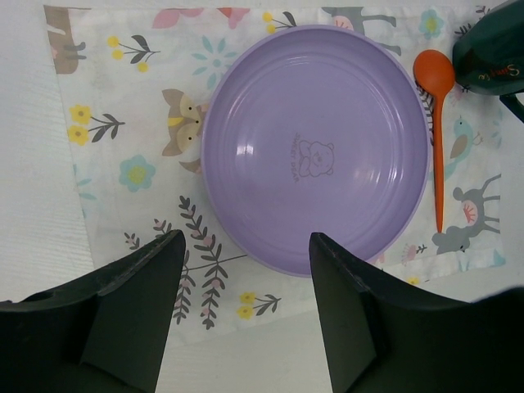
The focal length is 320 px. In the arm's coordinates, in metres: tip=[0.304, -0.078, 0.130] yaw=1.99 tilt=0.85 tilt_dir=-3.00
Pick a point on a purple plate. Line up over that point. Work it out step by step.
Purple plate: at (315, 143)
Going straight down, the gripper lands at: (213, 214)
Offset right in the image ≈ 0.089 m
Offset up in the image ≈ 0.057 m
Image right, in the arm's axes = (cos(yaw), sin(yaw)) = (cos(1.99), sin(1.99)) = (-0.407, 0.913)
Image up, in the arm's axes = (-sin(yaw), cos(yaw)) = (-0.913, -0.407)
Move = offset right * image right + offset up * image up = 0.089 * (-0.407, 0.913) + 0.057 * (-0.913, -0.407) = (-0.088, 0.058) m
Goal = tip + move = (0.304, -0.078) + (-0.088, 0.058) = (0.216, -0.020) m
Length of the move = sqrt((-0.088)^2 + 0.058^2) = 0.105 m
Already lined up (within 0.02 m)? 0.105 >= 0.02, so no
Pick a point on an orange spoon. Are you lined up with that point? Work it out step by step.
Orange spoon: at (434, 71)
Going straight down, the gripper lands at: (213, 214)
Offset right in the image ≈ 0.203 m
Offset up in the image ≈ 0.125 m
Image right, in the arm's axes = (cos(yaw), sin(yaw)) = (cos(1.99), sin(1.99)) = (-0.407, 0.913)
Image up, in the arm's axes = (-sin(yaw), cos(yaw)) = (-0.913, -0.407)
Move = offset right * image right + offset up * image up = 0.203 * (-0.407, 0.913) + 0.125 * (-0.913, -0.407) = (-0.197, 0.134) m
Goal = tip + move = (0.304, -0.078) + (-0.197, 0.134) = (0.107, 0.056) m
Length of the move = sqrt((-0.197)^2 + 0.134^2) = 0.238 m
Lined up (within 0.02 m)? 0.238 >= 0.02, so no
